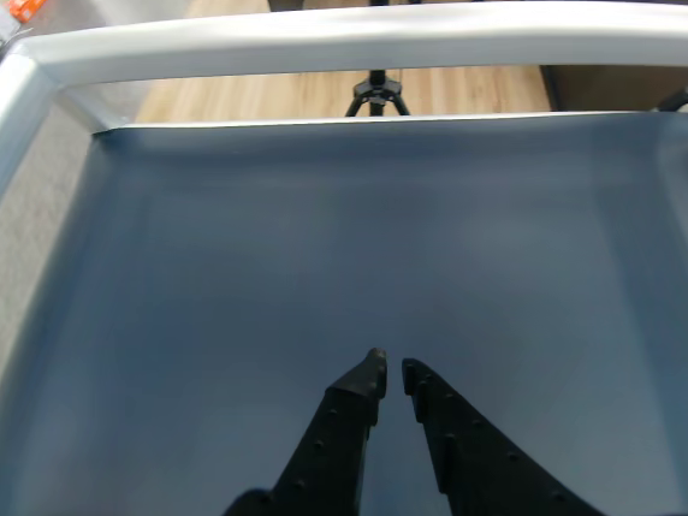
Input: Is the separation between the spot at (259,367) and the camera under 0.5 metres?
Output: yes
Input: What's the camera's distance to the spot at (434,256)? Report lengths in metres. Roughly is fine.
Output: 0.25 metres
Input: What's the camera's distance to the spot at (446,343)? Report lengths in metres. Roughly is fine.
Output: 0.23 metres
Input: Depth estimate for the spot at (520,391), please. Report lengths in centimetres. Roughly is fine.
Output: 21 centimetres
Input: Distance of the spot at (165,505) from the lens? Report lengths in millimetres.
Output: 206 millimetres
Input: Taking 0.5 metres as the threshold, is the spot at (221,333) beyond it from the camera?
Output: no
